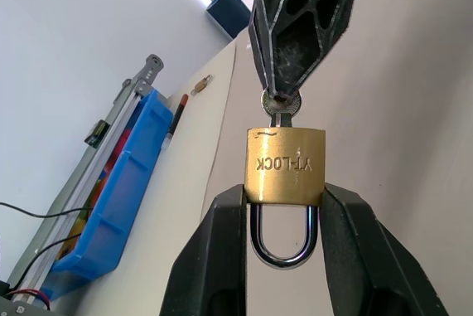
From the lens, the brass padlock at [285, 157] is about 9.9 cm away.
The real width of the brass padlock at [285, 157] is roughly 2.4 cm.
